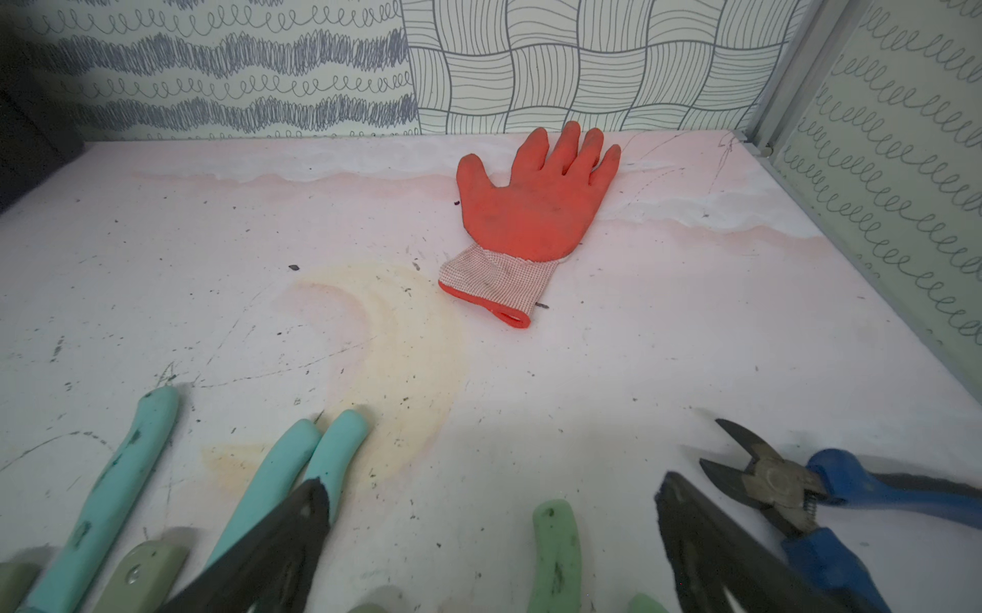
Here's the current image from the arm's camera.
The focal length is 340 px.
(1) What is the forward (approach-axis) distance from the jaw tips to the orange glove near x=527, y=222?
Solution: That'd be 18.0 cm.
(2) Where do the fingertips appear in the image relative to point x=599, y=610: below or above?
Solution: In the image, the fingertips are above point x=599, y=610.
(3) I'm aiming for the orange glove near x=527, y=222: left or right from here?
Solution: I'd say right.
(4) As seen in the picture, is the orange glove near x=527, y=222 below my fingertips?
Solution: No.
